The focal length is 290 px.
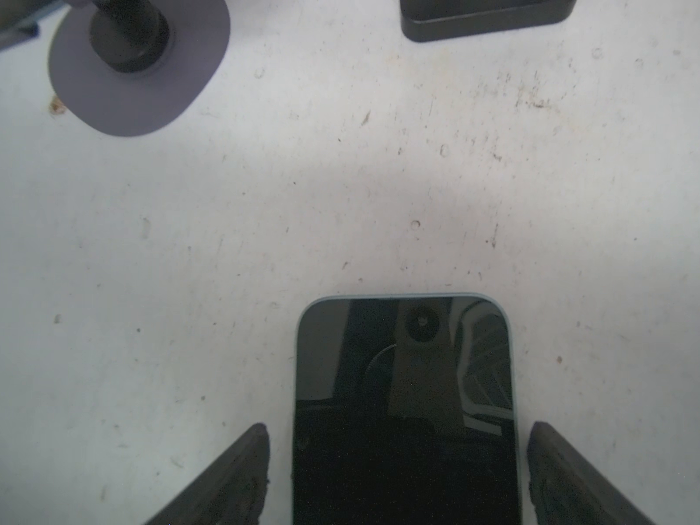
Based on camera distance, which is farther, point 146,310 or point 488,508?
point 146,310

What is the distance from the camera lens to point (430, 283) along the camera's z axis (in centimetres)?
10.5

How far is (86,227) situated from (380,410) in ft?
0.49

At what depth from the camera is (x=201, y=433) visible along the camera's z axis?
0.12 metres

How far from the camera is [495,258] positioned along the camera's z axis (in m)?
0.10

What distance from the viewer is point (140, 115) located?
153mm

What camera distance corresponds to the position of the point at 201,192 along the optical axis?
138 millimetres

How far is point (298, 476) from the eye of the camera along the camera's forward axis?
98 mm

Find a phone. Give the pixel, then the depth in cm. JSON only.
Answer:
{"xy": [404, 409], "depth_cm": 9.4}

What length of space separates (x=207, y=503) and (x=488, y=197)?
11.6 centimetres

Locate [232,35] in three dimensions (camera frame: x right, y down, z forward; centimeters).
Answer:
(-5.4, -10.0, 15.1)

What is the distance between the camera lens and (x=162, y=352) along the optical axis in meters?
0.13

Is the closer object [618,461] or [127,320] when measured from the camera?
[618,461]

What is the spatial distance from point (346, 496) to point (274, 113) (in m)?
0.14

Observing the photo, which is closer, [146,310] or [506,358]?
[506,358]

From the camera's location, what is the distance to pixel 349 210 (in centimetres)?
11.9

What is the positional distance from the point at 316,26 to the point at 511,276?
0.439 feet

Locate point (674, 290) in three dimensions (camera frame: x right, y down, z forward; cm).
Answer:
(10.9, 0.8, 8.4)
